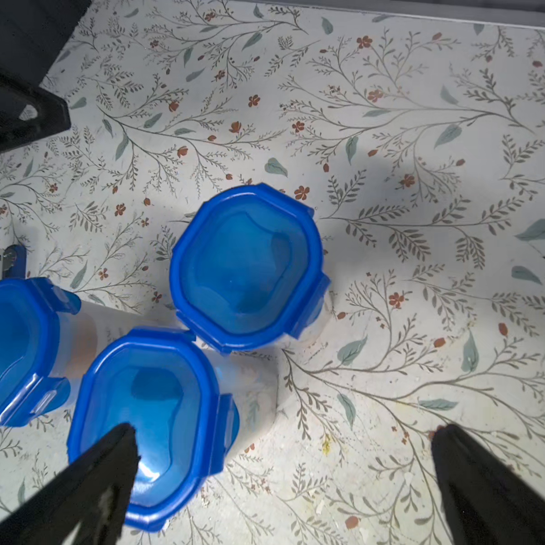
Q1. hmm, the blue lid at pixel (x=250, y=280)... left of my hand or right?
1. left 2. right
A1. 1

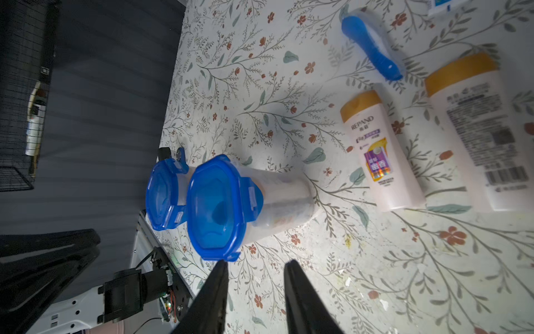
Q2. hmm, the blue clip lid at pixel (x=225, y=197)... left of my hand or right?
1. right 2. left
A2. 2

